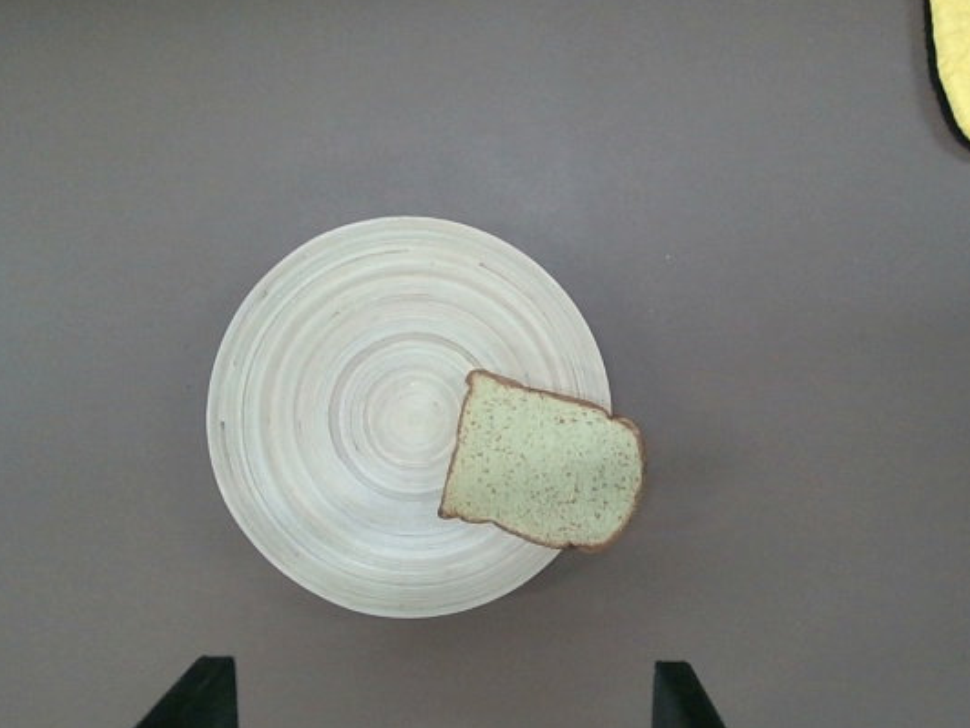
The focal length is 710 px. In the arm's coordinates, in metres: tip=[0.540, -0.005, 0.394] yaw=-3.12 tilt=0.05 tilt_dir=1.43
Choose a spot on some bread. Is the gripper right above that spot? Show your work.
Bread: pixel (546, 468)
Where the gripper would land: (483, 424)
Offset right in the image ~ 0.045 m
Offset up in the image ~ -0.030 m
Image right, in the arm's axes = (cos(yaw), sin(yaw)) = (cos(-3.12), sin(-3.12)) = (-1.000, -0.022)
Image up, in the arm's axes = (-sin(yaw), cos(yaw)) = (0.022, -1.000)
Move = offset right * image right + offset up * image up = 0.045 * (-1.000, -0.022) + (-0.030) * (0.022, -1.000) = (-0.046, 0.029) m
New position = tip + move = (0.540, -0.005) + (-0.046, 0.029) = (0.494, 0.024) m
Length of the move = sqrt((-0.046)**2 + 0.029**2) = 0.054 m
Lined up (within 0.02 m)? 0.054 >= 0.02, so no
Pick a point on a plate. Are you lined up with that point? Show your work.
Plate: pixel (350, 349)
Where the gripper would land: (483, 424)
Offset right in the image ~ -0.101 m
Offset up in the image ~ 0.055 m
Image right, in the arm's axes = (cos(yaw), sin(yaw)) = (cos(-3.12), sin(-3.12)) = (-1.000, -0.022)
Image up, in the arm's axes = (-sin(yaw), cos(yaw)) = (0.022, -1.000)
Move = offset right * image right + offset up * image up = -0.101 * (-1.000, -0.022) + 0.055 * (0.022, -1.000) = (0.102, -0.053) m
New position = tip + move = (0.540, -0.005) + (0.102, -0.053) = (0.642, -0.058) m
Length of the move = sqrt(0.102**2 + (-0.053)**2) = 0.115 m
Lined up (within 0.02 m)? 0.115 >= 0.02, so no
